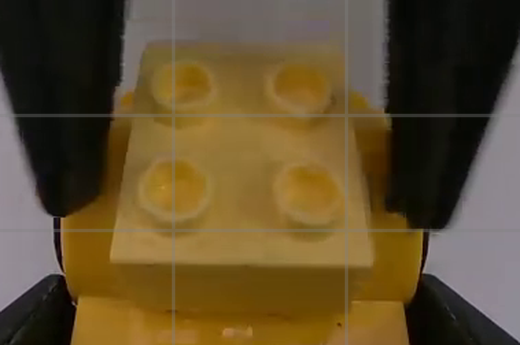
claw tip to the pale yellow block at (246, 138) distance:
3.7 cm
